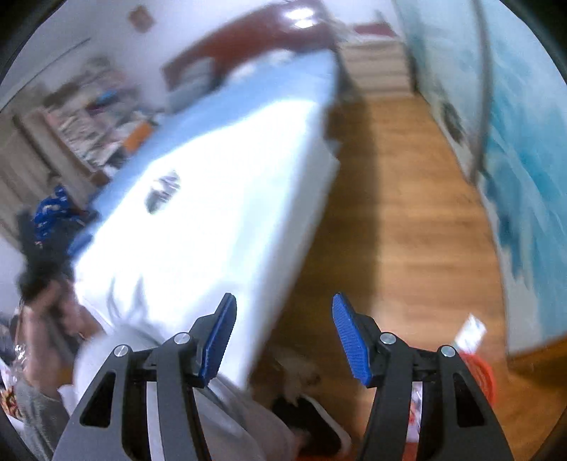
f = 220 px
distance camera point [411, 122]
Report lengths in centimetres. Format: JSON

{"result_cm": 112.4}

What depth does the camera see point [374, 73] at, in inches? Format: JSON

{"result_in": 48.8}

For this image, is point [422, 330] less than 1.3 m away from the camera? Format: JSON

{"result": true}

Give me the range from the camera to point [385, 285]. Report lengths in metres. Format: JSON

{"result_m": 0.703}

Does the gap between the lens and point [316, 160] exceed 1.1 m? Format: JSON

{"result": false}

